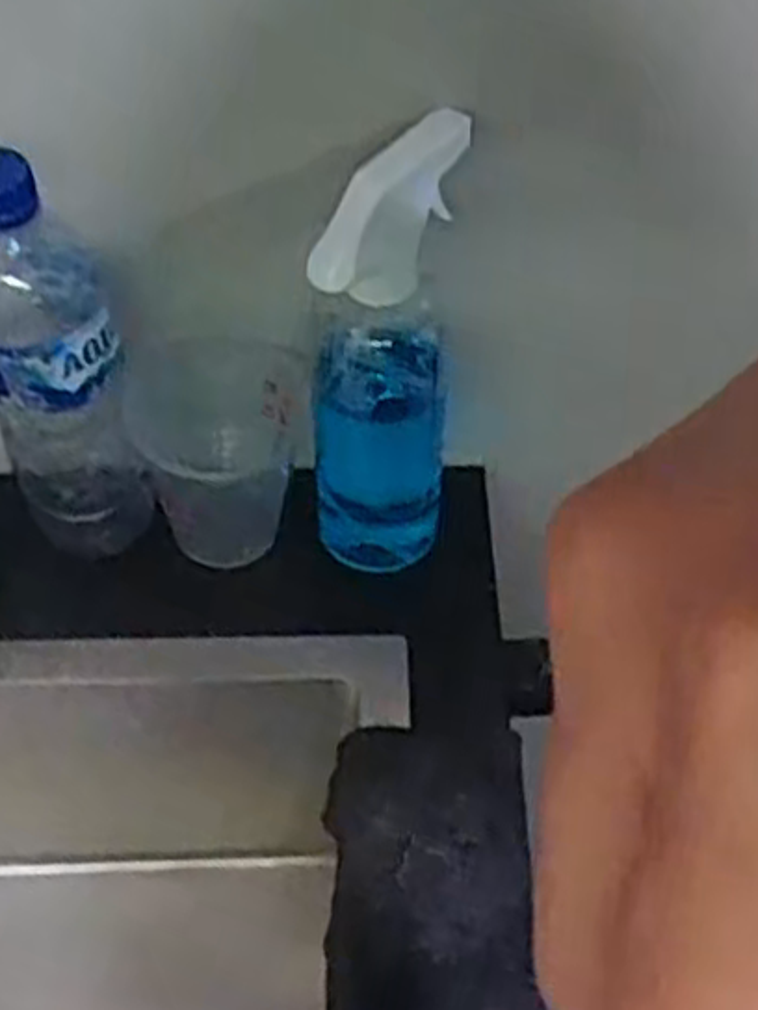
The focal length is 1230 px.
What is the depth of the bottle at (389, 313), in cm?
57.5
